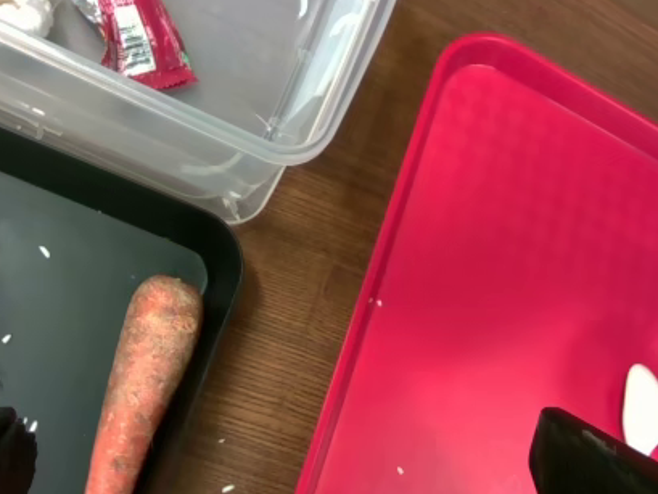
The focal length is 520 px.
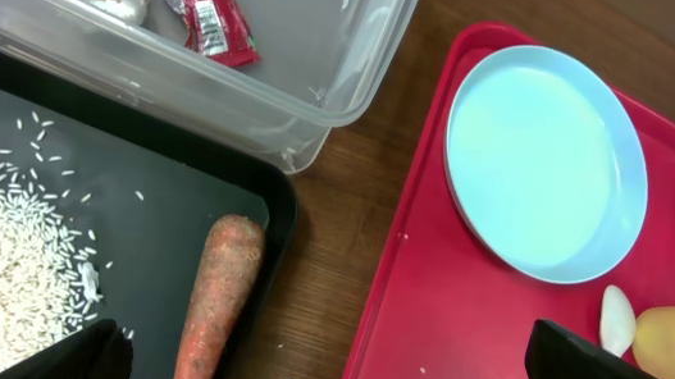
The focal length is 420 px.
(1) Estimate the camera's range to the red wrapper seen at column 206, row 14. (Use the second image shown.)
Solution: 0.267 m
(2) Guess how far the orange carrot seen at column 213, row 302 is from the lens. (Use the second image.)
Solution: 0.224 m
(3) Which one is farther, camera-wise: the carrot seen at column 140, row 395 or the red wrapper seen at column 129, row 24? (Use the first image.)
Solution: the red wrapper
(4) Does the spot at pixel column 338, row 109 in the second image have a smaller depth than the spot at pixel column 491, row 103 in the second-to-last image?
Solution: yes
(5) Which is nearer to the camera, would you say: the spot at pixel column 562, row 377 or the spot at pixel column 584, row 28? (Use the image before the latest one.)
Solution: the spot at pixel column 562, row 377
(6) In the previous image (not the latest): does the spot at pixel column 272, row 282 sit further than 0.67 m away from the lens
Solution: no
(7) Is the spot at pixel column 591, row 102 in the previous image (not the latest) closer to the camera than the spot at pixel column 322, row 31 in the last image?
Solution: no
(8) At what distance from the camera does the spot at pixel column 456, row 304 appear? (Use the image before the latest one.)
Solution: 0.315 m
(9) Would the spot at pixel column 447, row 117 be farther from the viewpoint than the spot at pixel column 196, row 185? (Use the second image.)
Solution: yes
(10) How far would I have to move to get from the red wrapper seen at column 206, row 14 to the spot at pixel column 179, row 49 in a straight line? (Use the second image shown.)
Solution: 0.112 m
